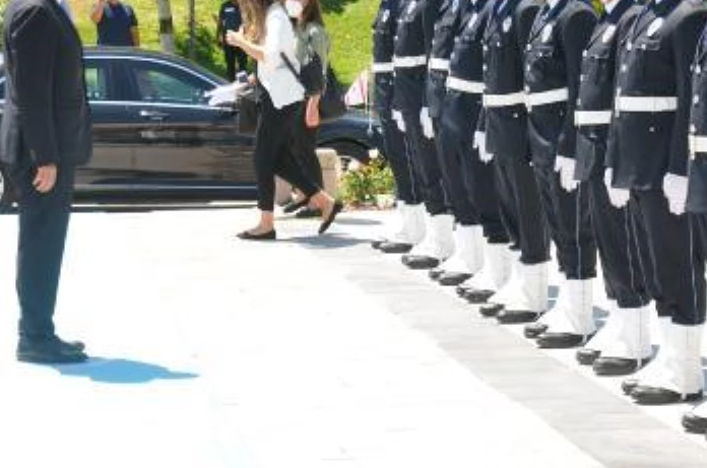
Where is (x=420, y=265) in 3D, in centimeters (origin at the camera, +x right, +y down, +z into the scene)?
(43, 20, 1356)

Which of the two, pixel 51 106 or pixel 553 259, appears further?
pixel 553 259

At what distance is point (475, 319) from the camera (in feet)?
38.0

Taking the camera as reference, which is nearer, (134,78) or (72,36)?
(72,36)

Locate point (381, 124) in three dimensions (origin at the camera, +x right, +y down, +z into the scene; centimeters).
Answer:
(19, -74, 1423)

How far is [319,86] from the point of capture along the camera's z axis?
47.7 ft

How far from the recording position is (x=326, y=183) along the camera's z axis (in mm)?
17108

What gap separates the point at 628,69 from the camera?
9.24 meters

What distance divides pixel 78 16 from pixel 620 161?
3500cm

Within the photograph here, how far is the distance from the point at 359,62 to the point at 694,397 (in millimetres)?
30671

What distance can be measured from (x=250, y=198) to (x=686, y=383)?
9234 mm

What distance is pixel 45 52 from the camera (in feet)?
31.3

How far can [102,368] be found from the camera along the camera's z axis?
9.97 metres

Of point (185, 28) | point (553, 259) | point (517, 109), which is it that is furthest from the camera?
point (185, 28)

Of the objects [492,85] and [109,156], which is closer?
[492,85]

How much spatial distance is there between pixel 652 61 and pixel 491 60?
2298 millimetres

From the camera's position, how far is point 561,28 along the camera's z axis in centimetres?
1045

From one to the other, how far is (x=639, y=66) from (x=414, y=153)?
462cm

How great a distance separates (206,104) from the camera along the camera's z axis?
17.7 meters

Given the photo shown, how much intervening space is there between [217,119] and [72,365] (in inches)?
307

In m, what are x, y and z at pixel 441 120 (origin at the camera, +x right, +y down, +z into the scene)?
(0.52, -0.67, 12.44)

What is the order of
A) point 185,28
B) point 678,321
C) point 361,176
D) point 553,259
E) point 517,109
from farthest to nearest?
point 185,28, point 361,176, point 553,259, point 517,109, point 678,321

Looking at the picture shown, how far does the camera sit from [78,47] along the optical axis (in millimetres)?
9783
